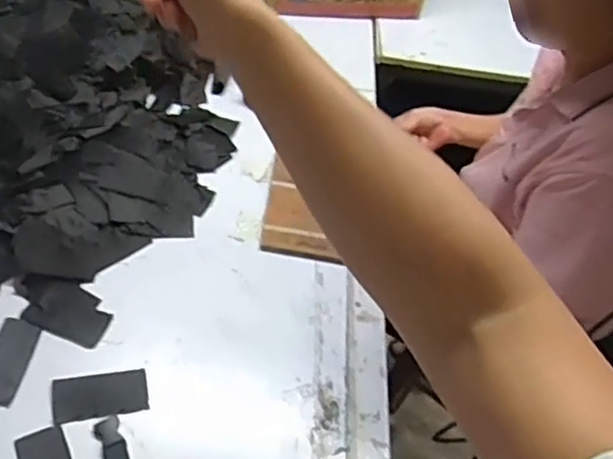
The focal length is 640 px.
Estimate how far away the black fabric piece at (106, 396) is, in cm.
80.5
